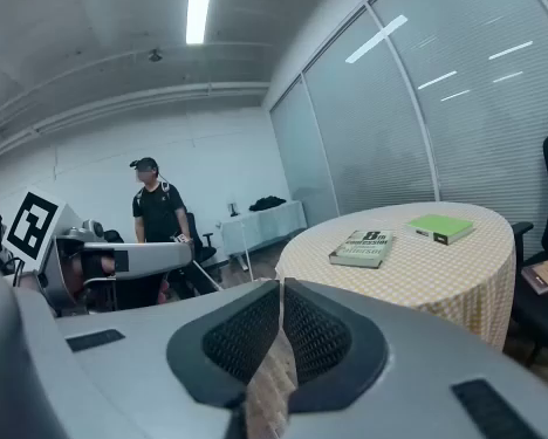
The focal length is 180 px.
[INFO] the standing person at pixel (158, 218) z-depth: 1.5m
[INFO] point (286, 129) depth from viewpoint: 2.4m
[INFO] camera-nearest of point (418, 123) and point (135, 125): Point (418, 123)
[INFO] point (418, 123) to the standing person at pixel (158, 218) straight line: 2.3m
